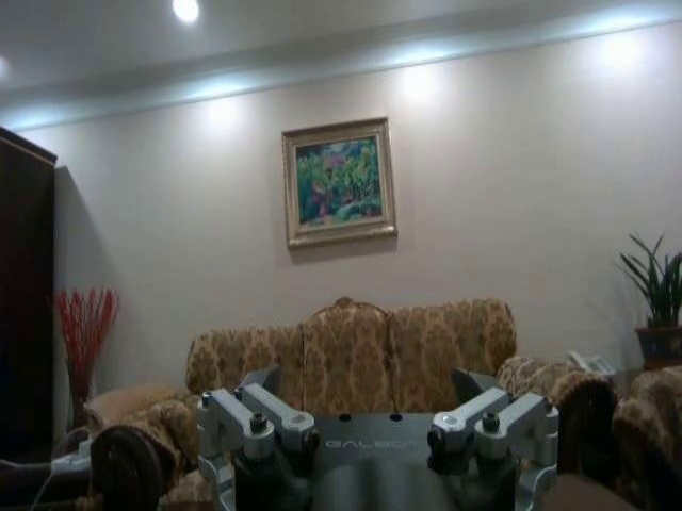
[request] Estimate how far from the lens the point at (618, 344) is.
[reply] Looks like 234.0 centimeters.
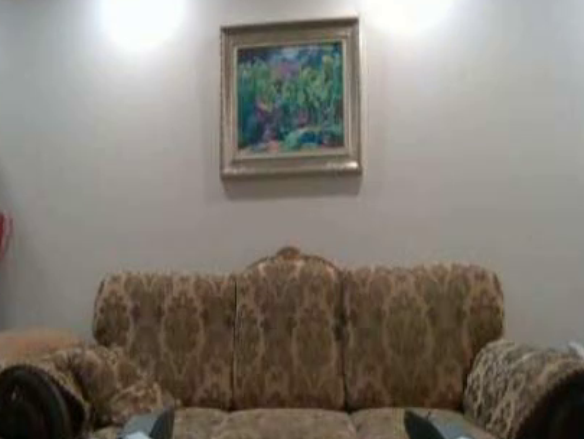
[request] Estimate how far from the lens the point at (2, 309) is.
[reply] Looks like 271.9 centimeters.
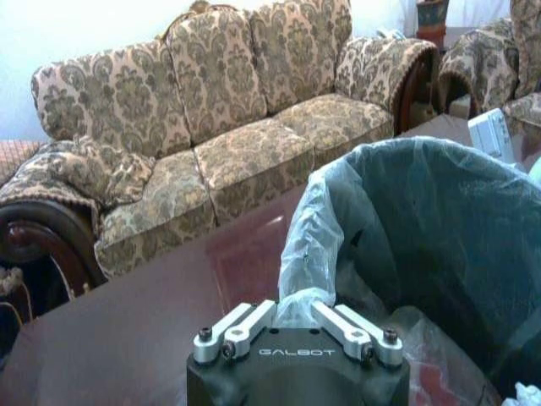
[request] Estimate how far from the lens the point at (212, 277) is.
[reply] Looks like 80.3 centimeters.
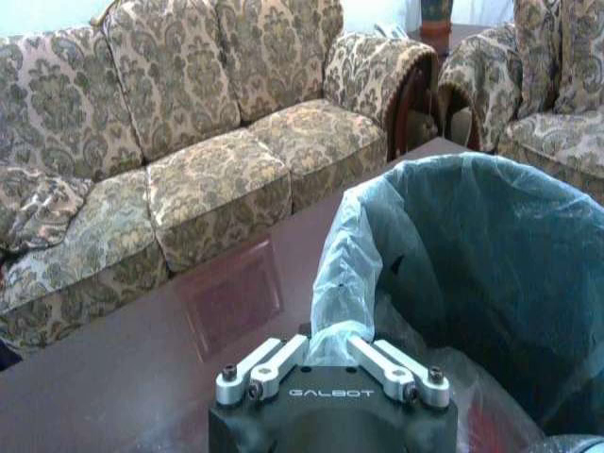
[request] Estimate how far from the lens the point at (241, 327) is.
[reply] Looks like 70.7 centimeters.
